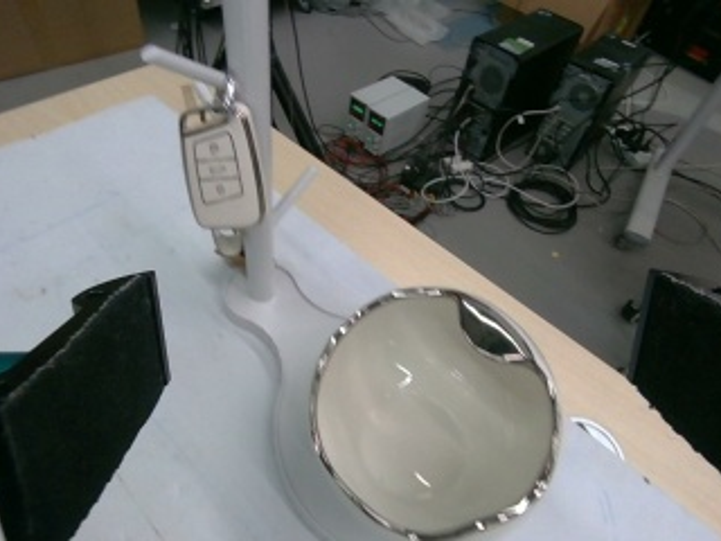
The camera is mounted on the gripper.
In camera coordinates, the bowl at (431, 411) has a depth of 0.313m.
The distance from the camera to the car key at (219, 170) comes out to 0.245m.
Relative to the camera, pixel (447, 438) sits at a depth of 0.308m.
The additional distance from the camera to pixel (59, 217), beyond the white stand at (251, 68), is 0.182m.
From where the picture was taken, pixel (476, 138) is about 1.553m away.
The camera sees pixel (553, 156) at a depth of 1.579m.
